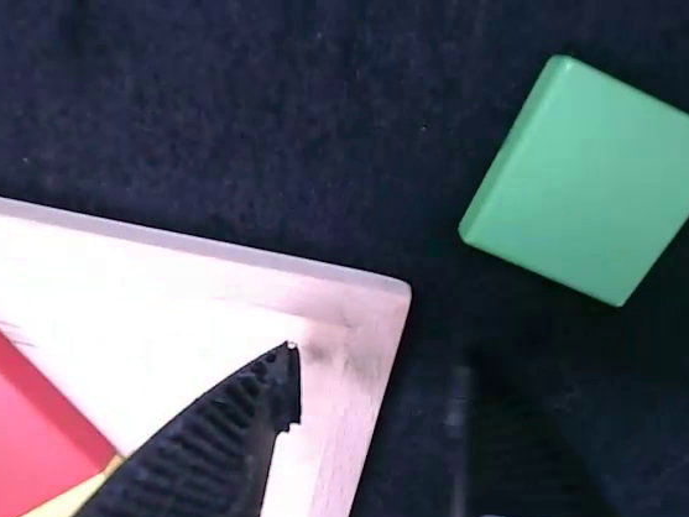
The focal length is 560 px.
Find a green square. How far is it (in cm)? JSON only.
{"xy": [600, 170], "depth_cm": 10.0}
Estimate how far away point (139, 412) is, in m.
0.138
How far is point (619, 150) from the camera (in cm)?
9.9
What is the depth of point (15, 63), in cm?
10.6
